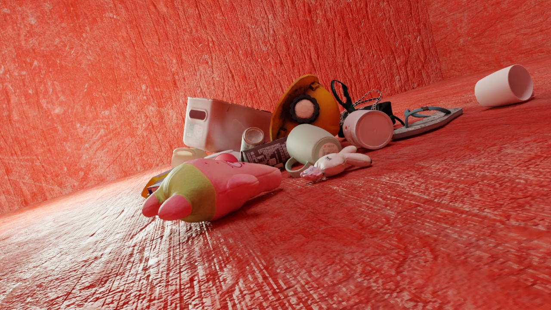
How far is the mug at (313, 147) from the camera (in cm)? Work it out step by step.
Edges: (285, 168), (335, 137)
True size ≈ 11.5 cm
Size in the image = √((335 - 285)² + (168 - 137)²) = 59 px
Focal length ≈ 390 px
Distance = focal length × true size / size in the image = 390 × 11.5 / 59 = 76.0 cm
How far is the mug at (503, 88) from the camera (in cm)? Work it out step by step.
Edges: (475, 97), (531, 78)
True size ≈ 13.3 cm
Size in the image = √((531 - 475)² + (97 - 78)²) = 59 px
Distance = focal length × true size / size in the image = 390 × 13.3 / 59 = 87.9 cm
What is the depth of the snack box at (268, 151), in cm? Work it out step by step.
Edges: (240, 160), (286, 147)
True size ≈ 11.0 cm
Size in the image = √((286 - 240)² + (160 - 147)²) = 48 px
Distance = focal length × true size / size in the image = 390 × 11.0 / 48 = 89.4 cm
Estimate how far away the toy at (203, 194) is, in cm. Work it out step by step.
Edges: (142, 211), (281, 174)
True size ≈ 22.2 cm
Size in the image = √((281 - 142)² + (211 - 174)²) = 144 px
Distance = focal length × true size / size in the image = 390 × 22.2 / 144 = 60.1 cm
